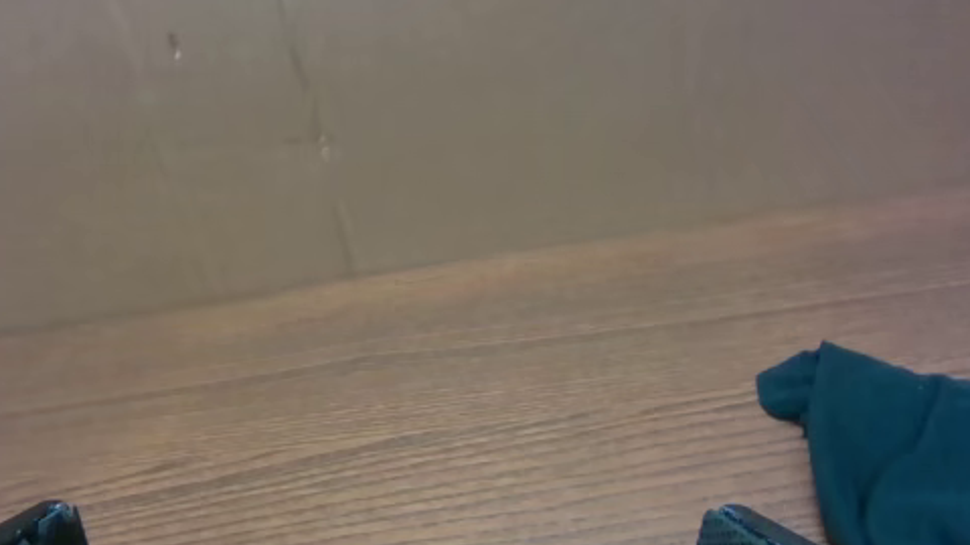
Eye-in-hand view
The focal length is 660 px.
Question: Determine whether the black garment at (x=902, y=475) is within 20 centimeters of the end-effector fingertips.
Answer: Nope

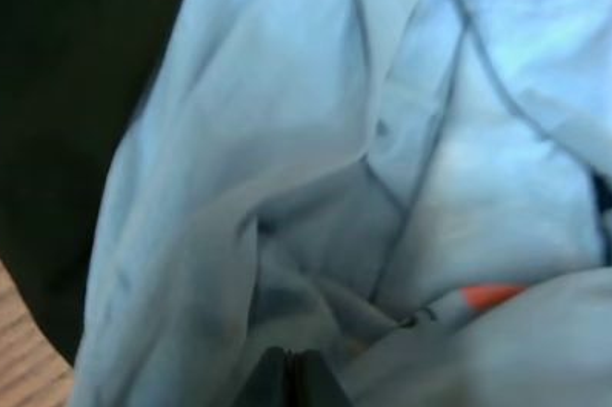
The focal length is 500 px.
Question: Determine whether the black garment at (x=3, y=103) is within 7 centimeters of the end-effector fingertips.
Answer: Nope

